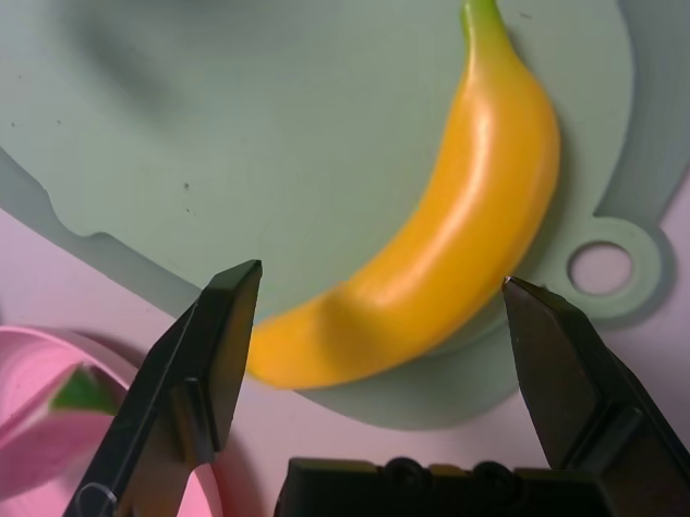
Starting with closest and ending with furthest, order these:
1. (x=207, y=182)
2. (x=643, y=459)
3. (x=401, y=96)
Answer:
(x=643, y=459) < (x=401, y=96) < (x=207, y=182)

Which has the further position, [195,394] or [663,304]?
[663,304]

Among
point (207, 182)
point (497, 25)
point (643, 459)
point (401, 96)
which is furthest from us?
point (207, 182)

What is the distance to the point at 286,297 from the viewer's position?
191 mm

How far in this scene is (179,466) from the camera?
81mm

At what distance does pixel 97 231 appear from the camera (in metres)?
0.222

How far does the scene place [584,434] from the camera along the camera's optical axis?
3.23 inches

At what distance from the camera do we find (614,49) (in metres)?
0.134

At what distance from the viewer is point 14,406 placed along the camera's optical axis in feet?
0.868

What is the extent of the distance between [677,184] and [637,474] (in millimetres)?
102

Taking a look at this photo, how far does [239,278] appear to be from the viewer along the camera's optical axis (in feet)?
0.353

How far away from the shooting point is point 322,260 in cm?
18.1

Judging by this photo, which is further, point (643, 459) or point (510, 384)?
point (510, 384)

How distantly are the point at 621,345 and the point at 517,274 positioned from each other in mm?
43

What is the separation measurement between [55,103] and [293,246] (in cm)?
14.5

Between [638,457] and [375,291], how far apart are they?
7.9 cm

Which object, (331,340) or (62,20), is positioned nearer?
(331,340)

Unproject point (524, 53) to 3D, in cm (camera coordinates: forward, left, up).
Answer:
(14.1, -5.9, 6.7)

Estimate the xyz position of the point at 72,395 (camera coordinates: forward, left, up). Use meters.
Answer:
(0.219, 0.139, -0.070)

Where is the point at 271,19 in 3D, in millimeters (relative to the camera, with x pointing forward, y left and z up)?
(169, 29, 94)

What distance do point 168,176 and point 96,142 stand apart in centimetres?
4.5

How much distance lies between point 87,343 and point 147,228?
0.225ft

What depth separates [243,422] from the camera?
0.217 metres
